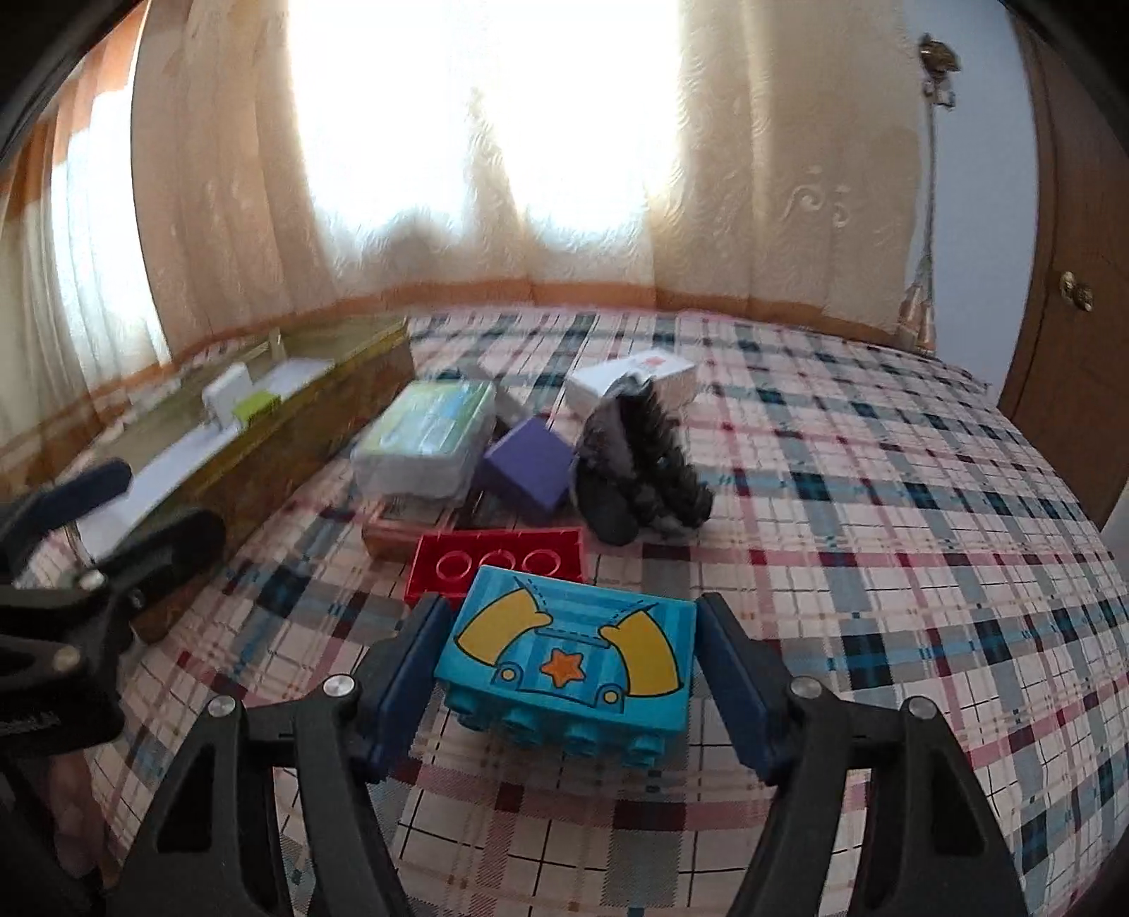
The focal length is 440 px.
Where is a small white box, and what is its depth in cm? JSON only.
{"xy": [233, 386], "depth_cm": 28.6}
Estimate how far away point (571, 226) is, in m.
0.41
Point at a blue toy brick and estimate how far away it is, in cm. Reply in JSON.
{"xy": [586, 670], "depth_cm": 9.9}
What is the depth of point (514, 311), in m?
0.46
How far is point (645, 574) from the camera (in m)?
0.17
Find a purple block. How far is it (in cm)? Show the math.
Pixel: (527, 463)
Edges: (497, 442), (565, 495)
Span in pixels = sqrt((565 - 497)^2 + (495 - 442)^2) = 86 px
True span ≈ 3.9 cm
Distance from the camera = focal length * true span / span in pixels = 440 * 3.9 / 86 = 20.0 cm
